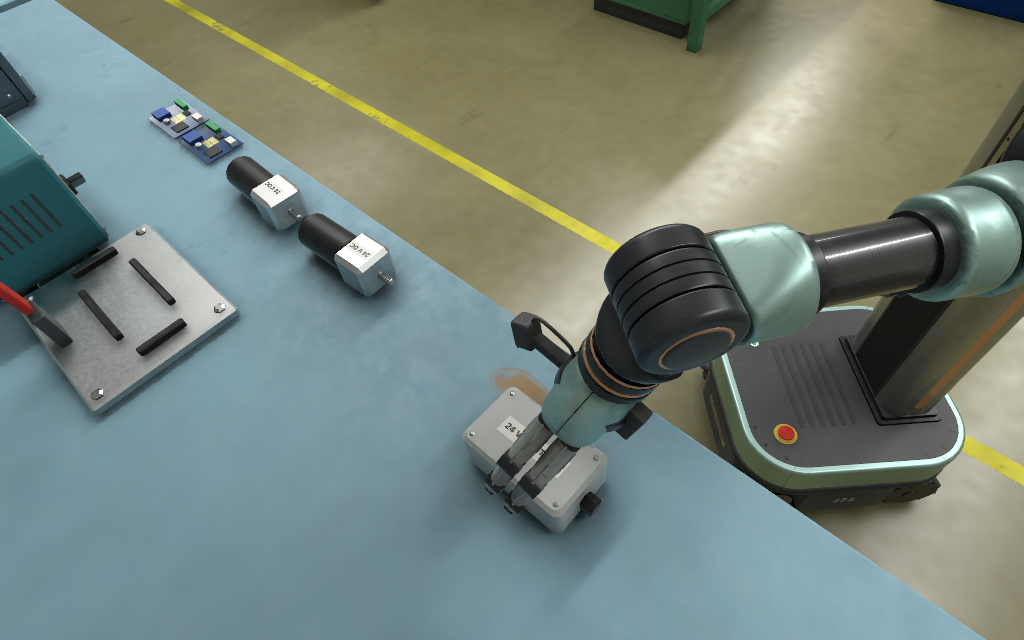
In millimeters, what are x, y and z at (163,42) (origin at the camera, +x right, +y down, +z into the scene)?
(-1794, -1429, 3083)

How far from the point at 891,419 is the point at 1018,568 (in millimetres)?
458

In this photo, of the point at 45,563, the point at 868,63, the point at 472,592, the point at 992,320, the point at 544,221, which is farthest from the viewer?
the point at 868,63

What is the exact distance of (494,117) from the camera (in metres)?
2.46

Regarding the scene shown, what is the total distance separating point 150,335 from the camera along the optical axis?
2.517 ft

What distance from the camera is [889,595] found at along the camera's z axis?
0.54m

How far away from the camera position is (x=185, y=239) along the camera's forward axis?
0.89 meters

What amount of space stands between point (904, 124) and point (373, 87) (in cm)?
215.1

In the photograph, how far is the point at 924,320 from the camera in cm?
110.7

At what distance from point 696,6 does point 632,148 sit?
748 millimetres

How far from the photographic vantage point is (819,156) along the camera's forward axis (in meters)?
2.17

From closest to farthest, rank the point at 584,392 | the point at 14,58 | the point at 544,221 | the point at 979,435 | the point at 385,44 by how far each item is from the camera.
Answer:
the point at 584,392 → the point at 14,58 → the point at 979,435 → the point at 544,221 → the point at 385,44

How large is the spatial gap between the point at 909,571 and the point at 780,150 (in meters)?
1.47

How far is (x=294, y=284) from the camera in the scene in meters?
0.82

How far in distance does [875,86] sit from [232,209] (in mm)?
2500

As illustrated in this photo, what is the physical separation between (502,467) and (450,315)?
32.6cm

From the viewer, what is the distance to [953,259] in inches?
14.45

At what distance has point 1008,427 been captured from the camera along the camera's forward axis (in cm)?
150.6

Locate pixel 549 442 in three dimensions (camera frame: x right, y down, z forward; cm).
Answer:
(3.7, 12.1, 59.1)

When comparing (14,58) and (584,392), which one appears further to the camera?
(14,58)

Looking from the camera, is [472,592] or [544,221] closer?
[472,592]

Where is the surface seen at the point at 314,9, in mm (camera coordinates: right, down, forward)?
(-1045, -1644, 3169)

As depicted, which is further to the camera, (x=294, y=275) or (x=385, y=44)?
(x=385, y=44)
